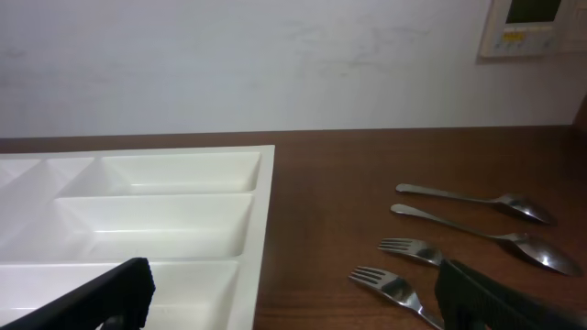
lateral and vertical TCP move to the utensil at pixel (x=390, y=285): Right 3.6 inches; down 5.7 inches.
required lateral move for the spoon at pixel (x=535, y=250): Right.
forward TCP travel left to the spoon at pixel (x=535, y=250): 6.8 inches.
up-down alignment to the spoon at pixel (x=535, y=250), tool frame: Down 5.4 inches.
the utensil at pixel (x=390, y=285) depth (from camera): 10.8 inches.
